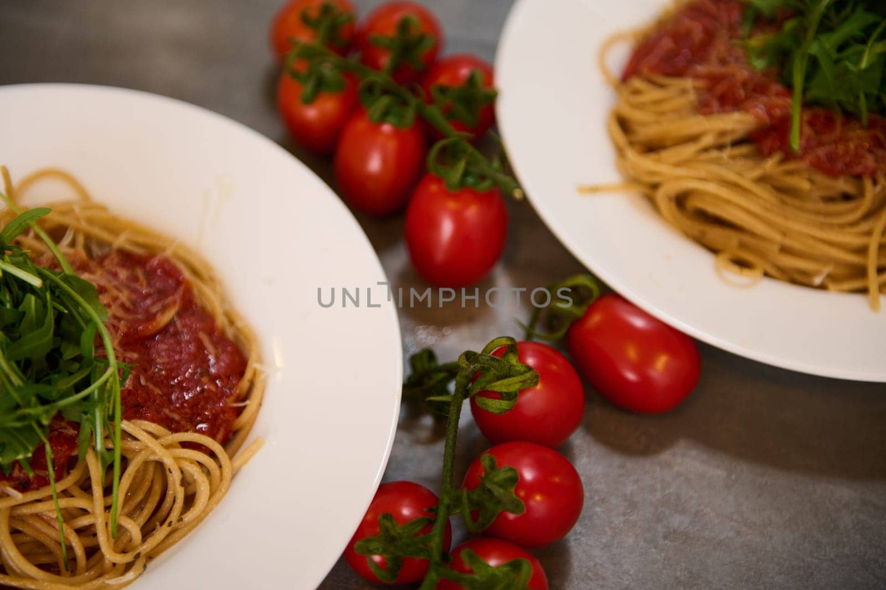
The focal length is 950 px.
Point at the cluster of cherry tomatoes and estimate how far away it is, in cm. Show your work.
Pixel: (547, 425)
Edge pixels: (371, 579), (664, 324)
Size in the image = √((664 - 371)² + (579 - 324)²) = 388 px
Real size ≈ 11.6 cm
Distance = focal length × real size / size in the image = 950 × 11.6 / 388 = 28.4 cm
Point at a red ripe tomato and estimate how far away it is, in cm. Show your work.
Pixel: (633, 357)
Edge pixels: (575, 322), (690, 393)
Size in the image = √((690 - 575)² + (393 - 322)²) = 135 px
Real size ≈ 4.2 cm
Distance = focal length × real size / size in the image = 950 × 4.2 / 135 = 29.6 cm
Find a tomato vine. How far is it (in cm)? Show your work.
Pixel: (450, 494)
Edge pixels: (436, 586), (489, 342)
Size in the image = √((489 - 436)² + (586 - 342)²) = 250 px
Real size ≈ 6.6 cm
Distance = focal length × real size / size in the image = 950 × 6.6 / 250 = 25.1 cm
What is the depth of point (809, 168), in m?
0.318
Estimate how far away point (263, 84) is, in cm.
38.2
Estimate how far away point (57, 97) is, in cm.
29.3
